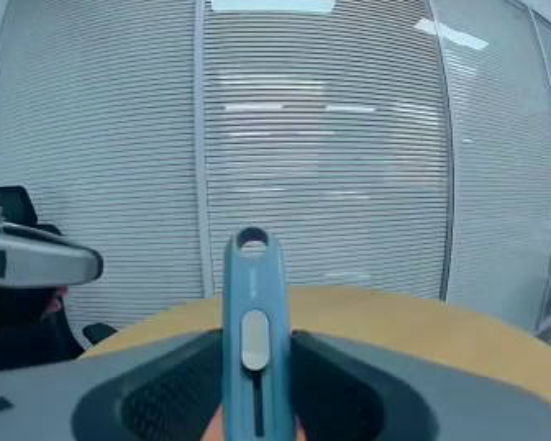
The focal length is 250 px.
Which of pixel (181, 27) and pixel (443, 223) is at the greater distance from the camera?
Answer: pixel (443, 223)
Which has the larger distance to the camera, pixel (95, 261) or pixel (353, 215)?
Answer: pixel (353, 215)
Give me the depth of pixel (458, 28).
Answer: approx. 93.6 centimetres
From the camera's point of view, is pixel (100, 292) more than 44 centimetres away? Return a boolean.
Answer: true
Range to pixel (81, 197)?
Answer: approx. 84.0 centimetres
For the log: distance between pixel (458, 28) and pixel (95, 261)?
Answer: approx. 169.9 centimetres
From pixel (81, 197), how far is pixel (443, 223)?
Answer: approx. 158.1 centimetres
